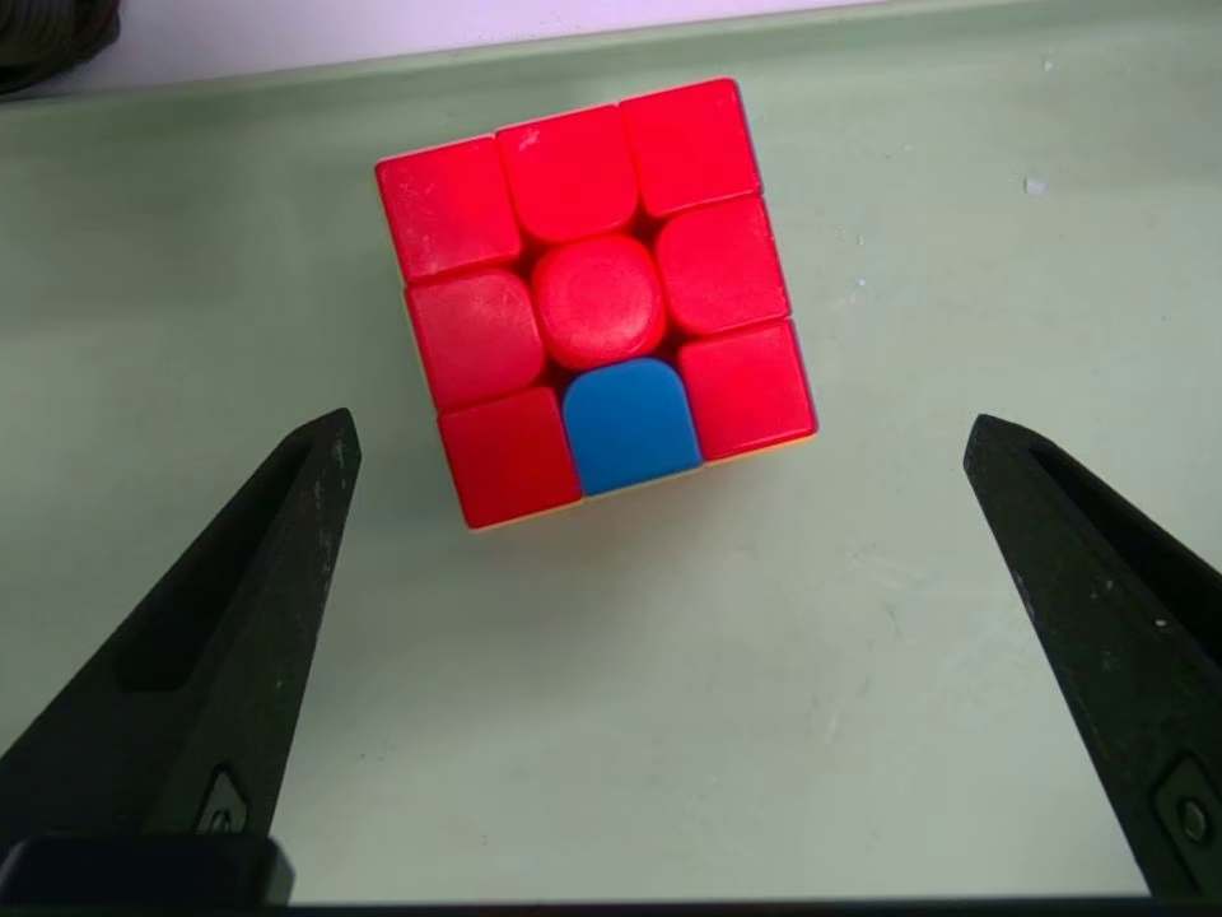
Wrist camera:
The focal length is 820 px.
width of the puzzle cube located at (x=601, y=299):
5 cm
